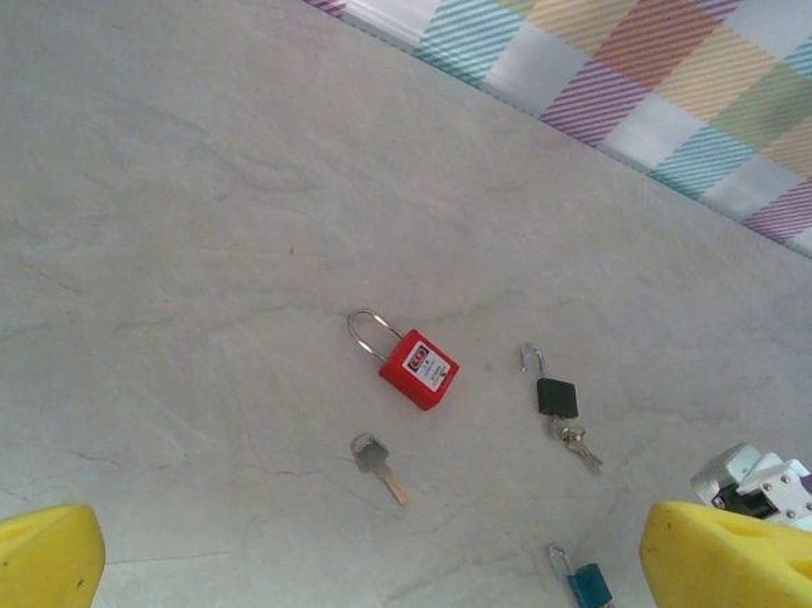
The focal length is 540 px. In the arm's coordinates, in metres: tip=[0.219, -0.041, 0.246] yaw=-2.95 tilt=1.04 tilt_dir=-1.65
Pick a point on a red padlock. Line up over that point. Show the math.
Red padlock: pixel (418, 368)
Spot straight below the gripper: (182, 603)
Offset right in the picture ≈ 0.134 m
Offset up in the picture ≈ 0.149 m
Picture right, in the arm's axes = (cos(yaw), sin(yaw)) = (cos(-2.95), sin(-2.95)) = (-0.982, -0.190)
Picture up, in the arm's axes = (-sin(yaw), cos(yaw)) = (0.190, -0.982)
Move = offset right × picture right + offset up × picture up = 0.134 × (-0.982, -0.190) + 0.149 × (0.190, -0.982) = (-0.103, -0.172) m
Goal = tip + move = (0.219, -0.041) + (-0.103, -0.172) = (0.116, -0.213) m
Length of the move = √((-0.103)² + (-0.172)²) = 0.200 m
Lined up already (within 0.02 m)? 0.200 ≥ 0.02, so no
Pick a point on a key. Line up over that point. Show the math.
Key: pixel (369, 454)
Spot straight below the gripper: (182, 603)
Offset right in the picture ≈ 0.105 m
Offset up in the picture ≈ 0.091 m
Picture right, in the arm's axes = (cos(yaw), sin(yaw)) = (cos(-2.95), sin(-2.95)) = (-0.982, -0.190)
Picture up, in the arm's axes = (-sin(yaw), cos(yaw)) = (0.190, -0.982)
Move = offset right × picture right + offset up × picture up = 0.105 × (-0.982, -0.190) + 0.091 × (0.190, -0.982) = (-0.086, -0.109) m
Goal = tip + move = (0.219, -0.041) + (-0.086, -0.109) = (0.133, -0.150) m
Length of the move = √((-0.086)² + (-0.109)²) = 0.139 m
Lined up already (within 0.02 m)? 0.139 ≥ 0.02, so no
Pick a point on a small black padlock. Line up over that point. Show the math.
Small black padlock: pixel (558, 402)
Spot straight below the gripper: (182, 603)
Offset right in the picture ≈ 0.267 m
Offset up in the picture ≈ 0.149 m
Picture right, in the arm's axes = (cos(yaw), sin(yaw)) = (cos(-2.95), sin(-2.95)) = (-0.982, -0.190)
Picture up, in the arm's axes = (-sin(yaw), cos(yaw)) = (0.190, -0.982)
Move = offset right × picture right + offset up × picture up = 0.267 × (-0.982, -0.190) + 0.149 × (0.190, -0.982) = (-0.234, -0.197) m
Goal = tip + move = (0.219, -0.041) + (-0.234, -0.197) = (-0.015, -0.238) m
Length of the move = √((-0.234)² + (-0.197)²) = 0.306 m
Lined up already (within 0.02 m)? 0.306 ≥ 0.02, so no
